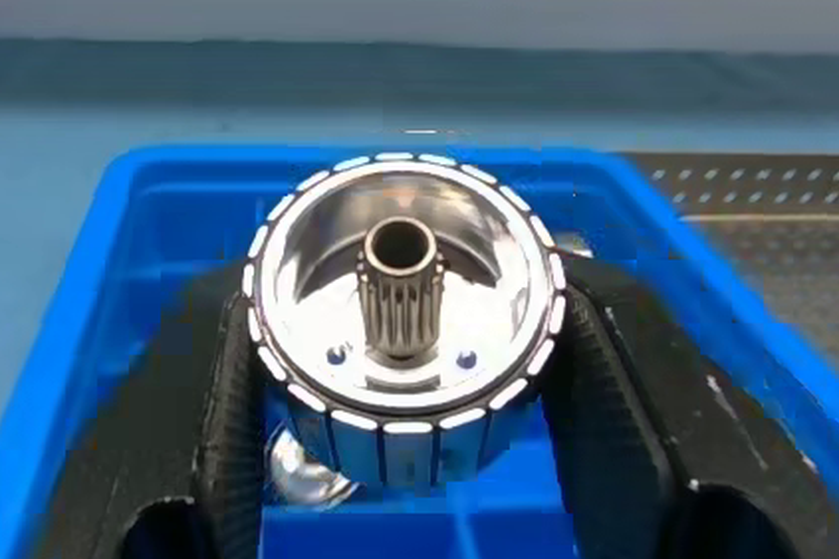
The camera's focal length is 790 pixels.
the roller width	1.3 inches
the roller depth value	3.0 inches
